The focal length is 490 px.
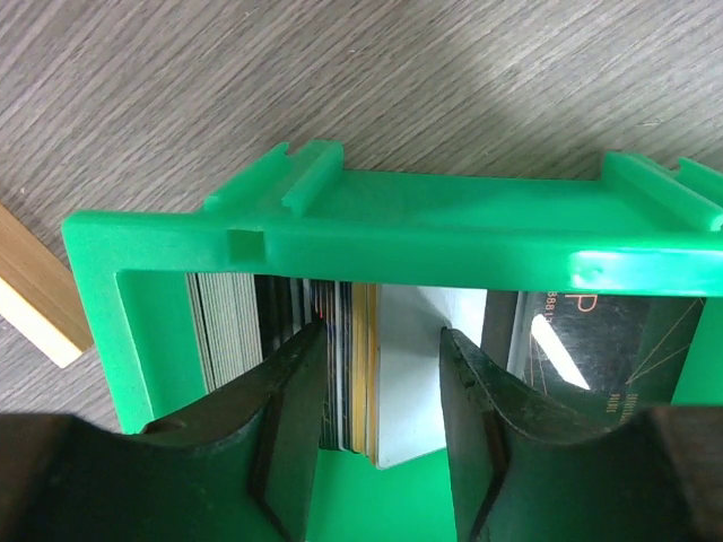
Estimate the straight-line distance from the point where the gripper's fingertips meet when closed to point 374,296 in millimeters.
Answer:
12

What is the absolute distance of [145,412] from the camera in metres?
0.110

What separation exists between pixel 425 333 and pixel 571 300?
4.6 centimetres

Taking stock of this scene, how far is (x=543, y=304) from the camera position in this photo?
0.147 meters

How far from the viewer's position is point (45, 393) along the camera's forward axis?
222mm

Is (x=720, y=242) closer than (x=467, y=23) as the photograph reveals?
Yes

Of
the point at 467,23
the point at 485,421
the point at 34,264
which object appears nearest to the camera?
the point at 485,421

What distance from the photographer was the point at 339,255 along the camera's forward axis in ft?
0.285

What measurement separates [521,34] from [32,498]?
14.7cm

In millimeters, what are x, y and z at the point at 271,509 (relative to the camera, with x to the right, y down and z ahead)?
(-14, 37, 77)

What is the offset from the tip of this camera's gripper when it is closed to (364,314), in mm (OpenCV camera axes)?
(-5, -6, 0)

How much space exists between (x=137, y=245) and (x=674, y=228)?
4.12 inches

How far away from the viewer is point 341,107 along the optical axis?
0.151m

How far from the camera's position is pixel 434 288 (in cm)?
14.8

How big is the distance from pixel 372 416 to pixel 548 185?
93 millimetres

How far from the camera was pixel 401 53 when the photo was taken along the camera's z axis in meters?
0.142

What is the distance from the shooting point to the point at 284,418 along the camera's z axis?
0.086m

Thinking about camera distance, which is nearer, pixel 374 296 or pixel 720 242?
pixel 720 242

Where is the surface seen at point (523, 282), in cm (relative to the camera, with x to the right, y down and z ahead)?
(2.8, 0.2, 8.4)

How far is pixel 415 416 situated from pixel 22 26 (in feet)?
0.571

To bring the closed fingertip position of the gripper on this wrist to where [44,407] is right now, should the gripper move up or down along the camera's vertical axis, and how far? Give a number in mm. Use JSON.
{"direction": "down", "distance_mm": 43}

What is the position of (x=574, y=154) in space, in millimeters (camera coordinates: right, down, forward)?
(66, -36, 147)

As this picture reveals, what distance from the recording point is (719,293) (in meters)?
0.079

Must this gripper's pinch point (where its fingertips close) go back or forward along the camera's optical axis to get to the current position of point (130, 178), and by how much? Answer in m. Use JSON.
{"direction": "forward", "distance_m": 0.022}

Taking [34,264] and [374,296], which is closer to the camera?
[374,296]

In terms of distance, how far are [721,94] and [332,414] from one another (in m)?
0.155

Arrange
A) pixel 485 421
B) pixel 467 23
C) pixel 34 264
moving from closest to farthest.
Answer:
1. pixel 485 421
2. pixel 467 23
3. pixel 34 264
